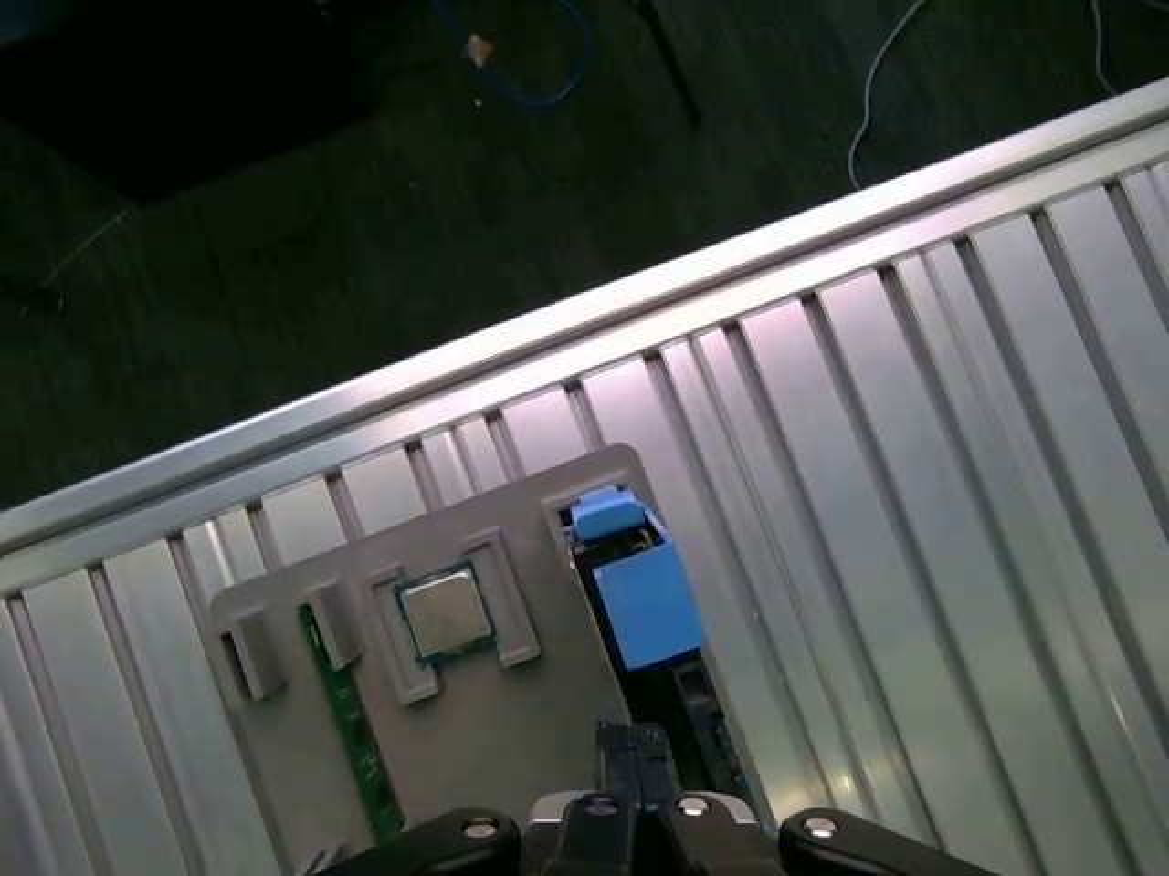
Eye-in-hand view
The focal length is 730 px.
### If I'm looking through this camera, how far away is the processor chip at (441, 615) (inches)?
Roughly 12.2 inches.

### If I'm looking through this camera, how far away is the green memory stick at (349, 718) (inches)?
Roughly 11.9 inches.

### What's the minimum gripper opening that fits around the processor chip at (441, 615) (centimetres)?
Looks like 3.3 centimetres.

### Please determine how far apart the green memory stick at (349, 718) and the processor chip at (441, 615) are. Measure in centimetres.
That's roughly 5.7 centimetres.

